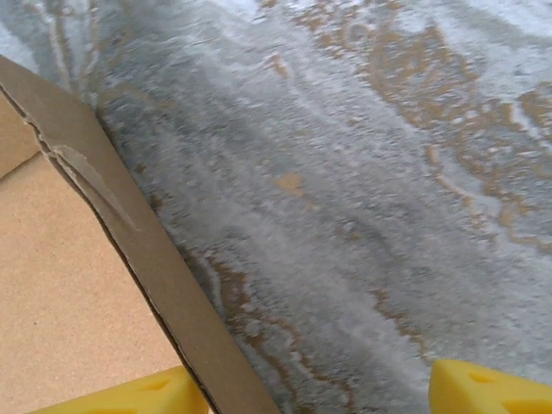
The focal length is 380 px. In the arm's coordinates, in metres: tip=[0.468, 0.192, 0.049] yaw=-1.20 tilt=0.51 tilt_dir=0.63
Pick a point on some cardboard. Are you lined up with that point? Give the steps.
Cardboard: pixel (90, 261)
Going straight down, the gripper lands at: (332, 349)
Offset right in the image ~ -0.085 m
Offset up in the image ~ 0.030 m
Image right, in the arm's axes = (cos(yaw), sin(yaw)) = (cos(-1.20), sin(-1.20)) = (0.362, -0.932)
Image up, in the arm's axes = (-sin(yaw), cos(yaw)) = (0.932, 0.362)
Move = offset right * image right + offset up * image up = -0.085 * (0.362, -0.932) + 0.030 * (0.932, 0.362) = (-0.003, 0.090) m
Goal = tip + move = (0.468, 0.192) + (-0.003, 0.090) = (0.465, 0.282) m
Length of the move = sqrt((-0.003)**2 + 0.090**2) = 0.090 m
Lined up (within 0.02 m)? 0.090 >= 0.02, so no
